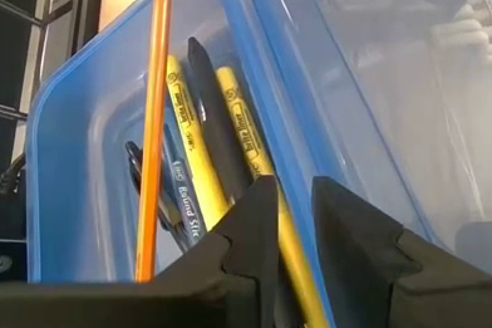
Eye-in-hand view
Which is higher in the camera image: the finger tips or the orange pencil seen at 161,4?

the orange pencil seen at 161,4

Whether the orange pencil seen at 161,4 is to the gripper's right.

no

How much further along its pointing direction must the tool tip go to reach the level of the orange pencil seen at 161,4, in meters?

0.093 m

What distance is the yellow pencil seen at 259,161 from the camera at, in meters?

0.161 m

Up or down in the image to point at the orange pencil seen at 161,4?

up

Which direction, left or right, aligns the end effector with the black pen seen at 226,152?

left

